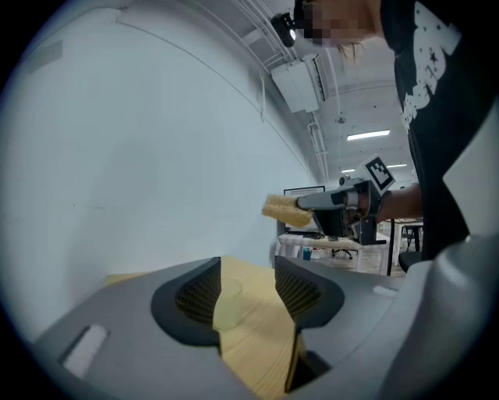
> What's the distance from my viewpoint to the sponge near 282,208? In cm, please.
approx. 19.8 cm
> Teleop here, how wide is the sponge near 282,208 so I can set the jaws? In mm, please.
approx. 47 mm
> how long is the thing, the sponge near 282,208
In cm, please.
approx. 8.4 cm
